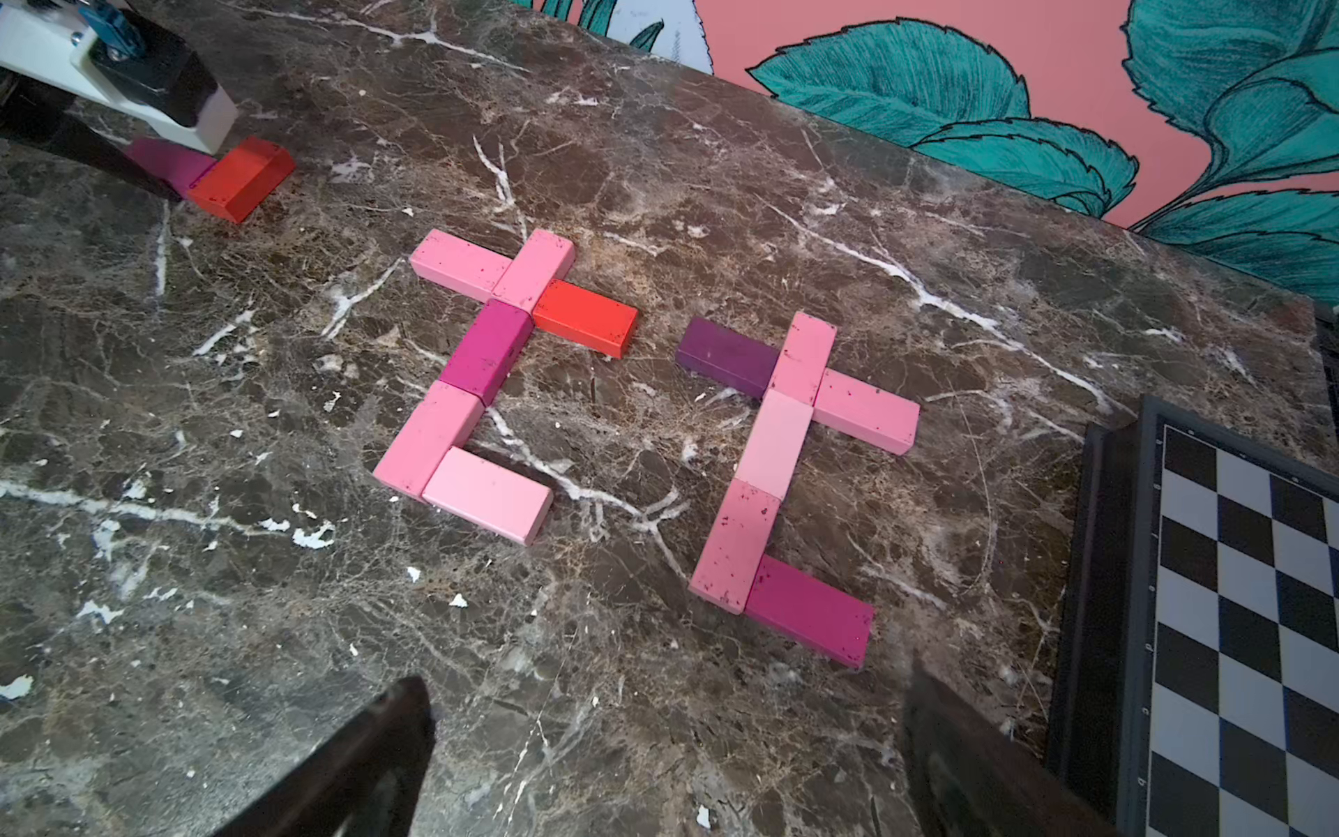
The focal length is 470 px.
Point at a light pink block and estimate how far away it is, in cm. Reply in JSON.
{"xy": [858, 408], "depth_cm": 28.3}
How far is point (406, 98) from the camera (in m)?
0.38
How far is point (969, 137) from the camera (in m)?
0.41
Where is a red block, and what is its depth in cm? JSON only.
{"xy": [258, 164], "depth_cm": 32.4}
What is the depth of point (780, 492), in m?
0.26
